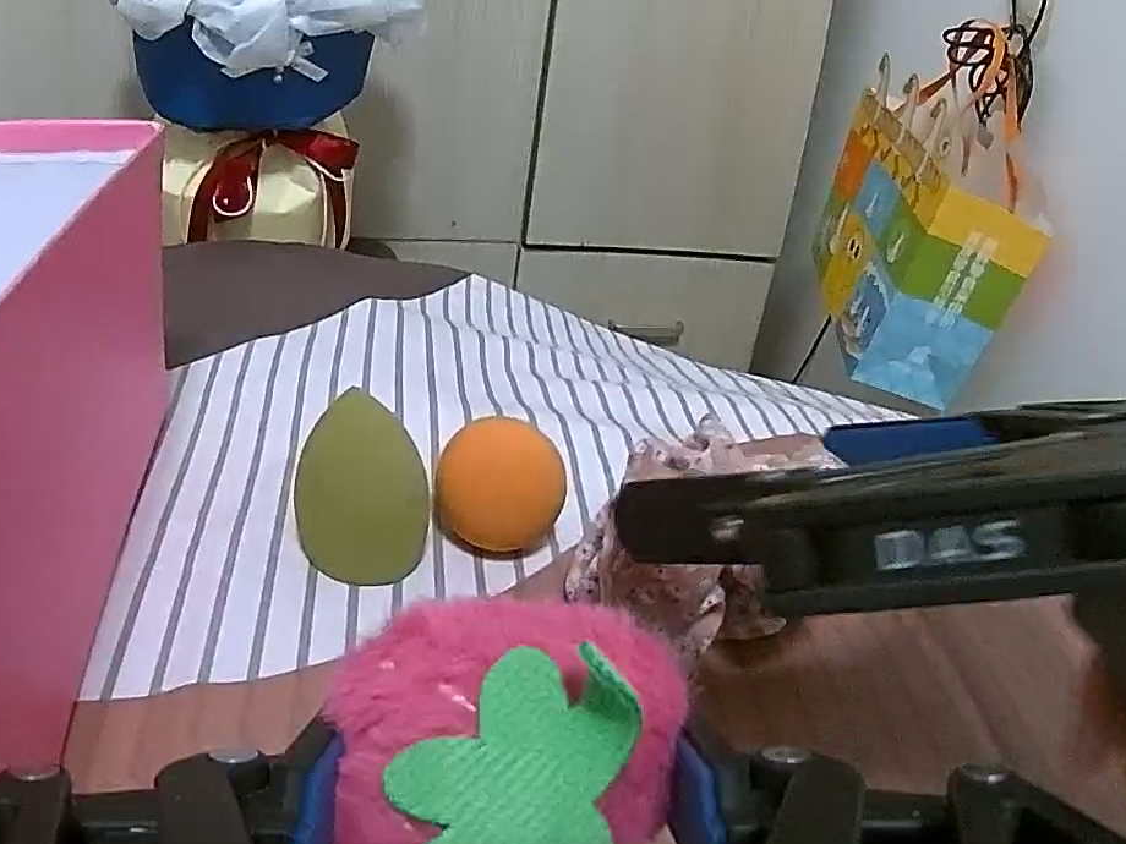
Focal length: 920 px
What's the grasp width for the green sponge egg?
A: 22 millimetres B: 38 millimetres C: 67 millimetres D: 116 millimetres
B
